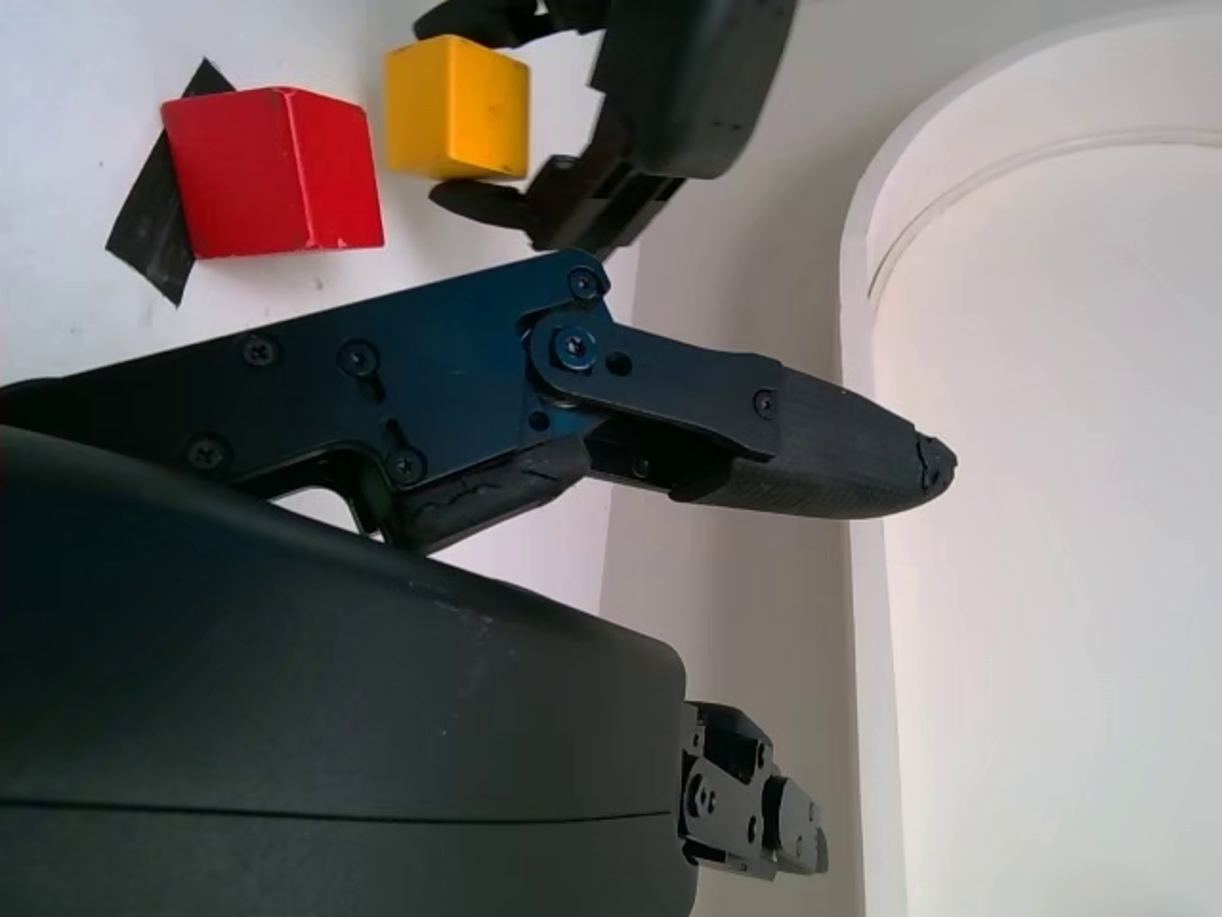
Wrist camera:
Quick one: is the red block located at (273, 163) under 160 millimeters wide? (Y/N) Y
